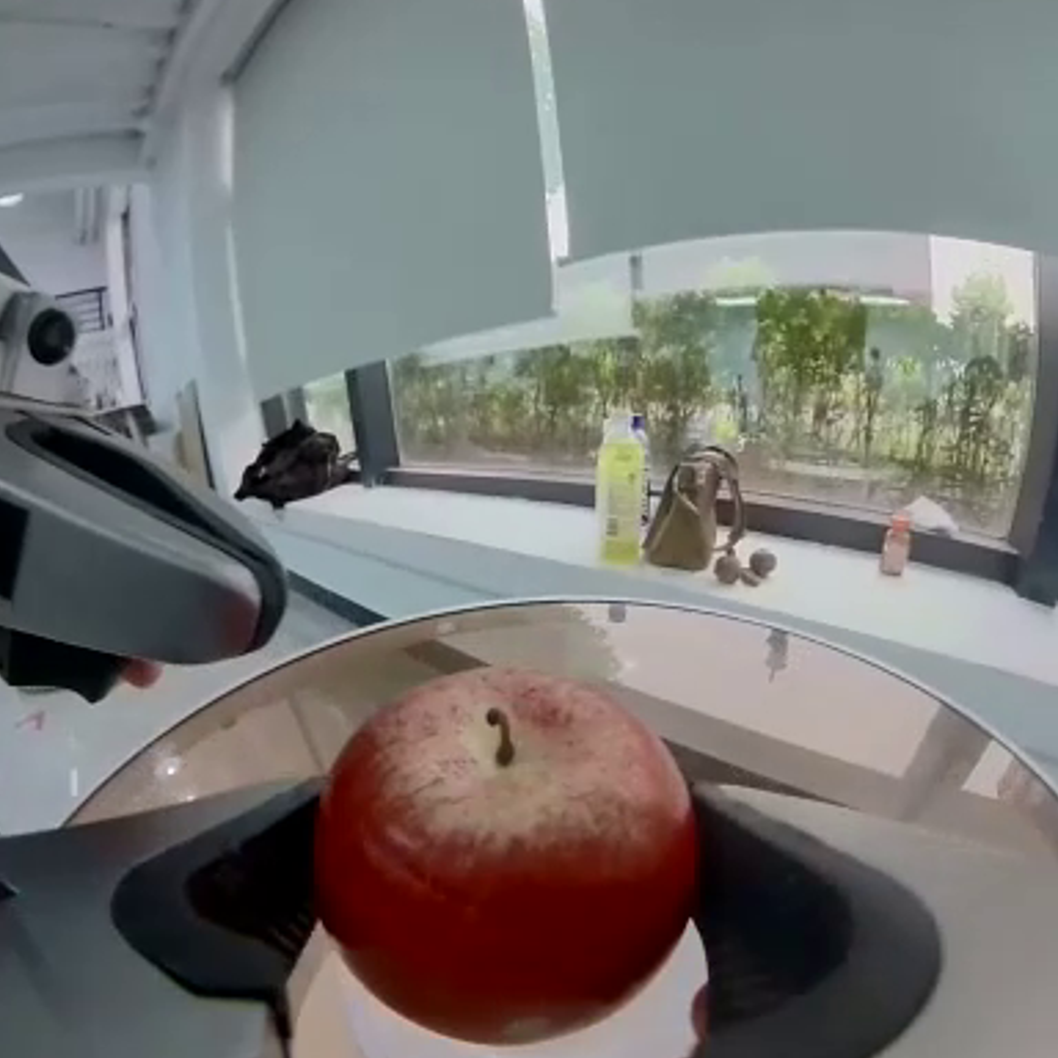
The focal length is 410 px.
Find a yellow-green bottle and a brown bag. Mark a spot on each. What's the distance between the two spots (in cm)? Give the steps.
Yellow-green bottle: pixel (621, 469), depth ~ 61.7 cm
Brown bag: pixel (681, 530), depth ~ 60.3 cm
Offset in the image plane ~ 13.1 cm
Depth offset = 61.7 - 60.3 = 1.4 cm
Total distance = sqrt(offset in the image plane**2 + depth offset**2) = sqrt(13.1**2 + 1.4**2) = 13.2 cm
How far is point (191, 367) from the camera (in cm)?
191.6
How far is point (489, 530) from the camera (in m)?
0.91
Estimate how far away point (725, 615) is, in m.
0.36
